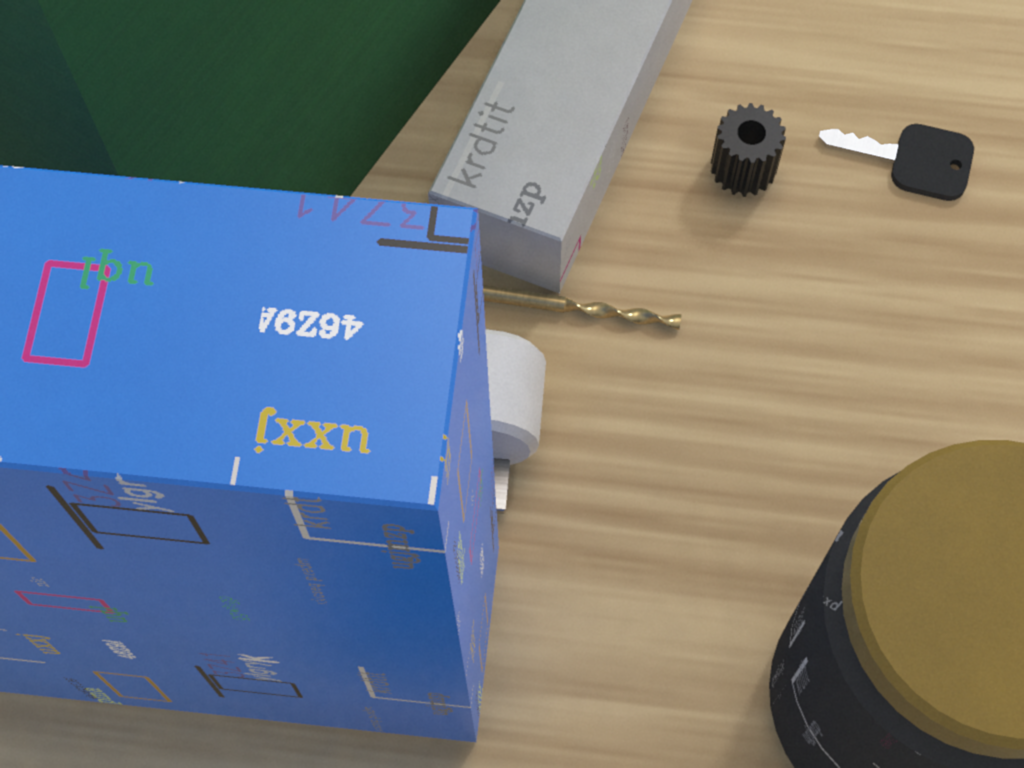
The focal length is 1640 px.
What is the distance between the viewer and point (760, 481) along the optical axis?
50.7cm

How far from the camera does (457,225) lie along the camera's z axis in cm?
30.1

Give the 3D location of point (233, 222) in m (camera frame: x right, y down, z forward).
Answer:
(-0.051, -0.030, 0.302)

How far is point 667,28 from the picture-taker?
54.5 centimetres

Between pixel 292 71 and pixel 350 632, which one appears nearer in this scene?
pixel 350 632

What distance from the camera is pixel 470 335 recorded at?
31.4 centimetres

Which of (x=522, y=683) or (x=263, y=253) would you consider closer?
(x=263, y=253)

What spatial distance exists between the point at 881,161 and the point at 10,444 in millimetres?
350

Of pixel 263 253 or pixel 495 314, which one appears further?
pixel 495 314

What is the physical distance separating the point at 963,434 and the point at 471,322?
25.0cm

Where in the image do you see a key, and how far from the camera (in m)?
(916, 158), 0.547 m

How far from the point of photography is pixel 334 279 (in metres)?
0.297

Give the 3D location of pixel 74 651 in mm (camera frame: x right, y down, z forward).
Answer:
(-112, 68, 419)

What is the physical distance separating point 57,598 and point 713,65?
306 mm

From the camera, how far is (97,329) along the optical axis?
29.3 cm

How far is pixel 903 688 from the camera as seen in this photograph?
14.18 inches

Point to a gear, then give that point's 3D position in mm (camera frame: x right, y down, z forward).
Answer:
[747,149], at (76, -75, 527)

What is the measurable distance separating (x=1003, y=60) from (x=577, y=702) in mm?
268

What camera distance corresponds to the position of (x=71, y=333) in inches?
11.54
